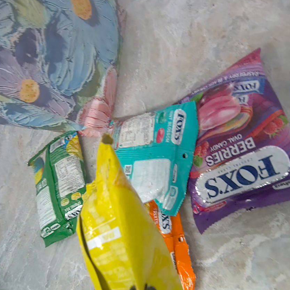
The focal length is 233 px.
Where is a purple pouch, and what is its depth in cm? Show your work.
Pixel: (243, 146)
Opposite edges: (201, 86), (264, 206)
Span in pixels = √((264 − 201)² + (206 − 86)²) = 136 px
Physical span ≈ 15.0 cm
Depth = focal length × physical span / span in pixels = 233 × 15.0 / 136 = 25.7 cm
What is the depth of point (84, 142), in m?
0.420
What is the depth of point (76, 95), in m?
0.316
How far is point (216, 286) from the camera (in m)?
0.275
